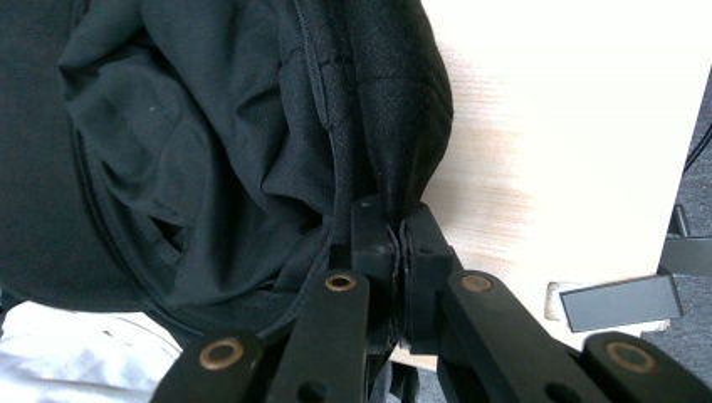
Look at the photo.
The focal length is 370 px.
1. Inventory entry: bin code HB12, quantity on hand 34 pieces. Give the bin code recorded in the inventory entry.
HB12
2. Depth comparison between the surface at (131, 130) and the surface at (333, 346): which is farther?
The surface at (131, 130).
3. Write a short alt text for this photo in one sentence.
A gripper pinches the edge of a black fabric item on a pale wood-grain table.
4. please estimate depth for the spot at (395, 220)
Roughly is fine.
0.10 m.
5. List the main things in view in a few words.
black fabric item, gripper jaws, pale table, white cloth, grey rectangular piece
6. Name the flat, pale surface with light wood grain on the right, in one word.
table
